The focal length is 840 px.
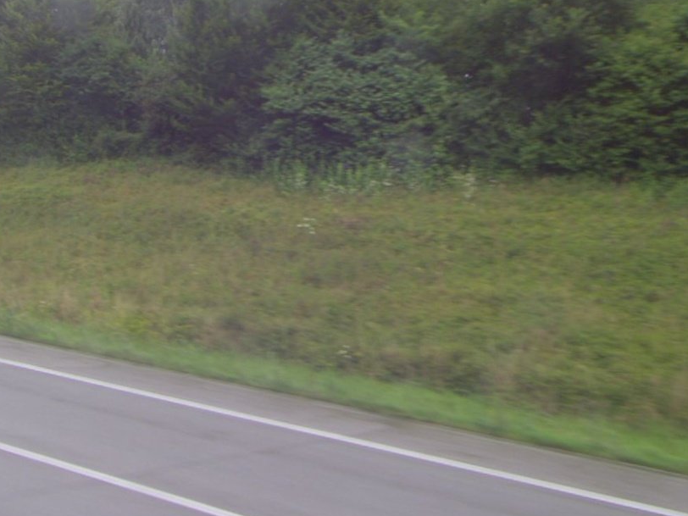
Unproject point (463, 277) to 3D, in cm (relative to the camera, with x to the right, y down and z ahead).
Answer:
(269, 44, 1934)

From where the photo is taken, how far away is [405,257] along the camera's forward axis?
21.0 meters

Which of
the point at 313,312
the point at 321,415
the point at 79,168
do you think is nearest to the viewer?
the point at 321,415

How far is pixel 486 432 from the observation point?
11.5 m

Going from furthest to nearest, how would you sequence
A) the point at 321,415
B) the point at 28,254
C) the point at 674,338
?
the point at 28,254
the point at 674,338
the point at 321,415

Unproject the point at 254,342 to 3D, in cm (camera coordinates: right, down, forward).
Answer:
(-189, 170, 1730)

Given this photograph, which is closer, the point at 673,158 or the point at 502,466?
the point at 502,466

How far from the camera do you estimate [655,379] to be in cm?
1451

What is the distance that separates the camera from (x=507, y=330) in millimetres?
16462

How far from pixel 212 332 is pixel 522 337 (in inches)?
249

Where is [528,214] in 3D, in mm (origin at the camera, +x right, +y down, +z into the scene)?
(4751, -1079, 22416)

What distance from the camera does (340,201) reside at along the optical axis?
82.7ft

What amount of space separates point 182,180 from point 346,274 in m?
10.9

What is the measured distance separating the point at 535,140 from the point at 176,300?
1190 centimetres

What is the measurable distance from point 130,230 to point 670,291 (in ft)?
49.5

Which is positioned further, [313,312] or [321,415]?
[313,312]

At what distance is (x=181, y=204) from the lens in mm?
25960

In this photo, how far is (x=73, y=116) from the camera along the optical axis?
107 ft

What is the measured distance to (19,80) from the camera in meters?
33.1

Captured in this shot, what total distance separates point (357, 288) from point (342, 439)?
10016 millimetres

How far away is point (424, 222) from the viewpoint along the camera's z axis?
2274 cm

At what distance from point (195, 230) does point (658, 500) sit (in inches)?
699

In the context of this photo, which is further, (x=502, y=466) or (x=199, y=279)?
(x=199, y=279)
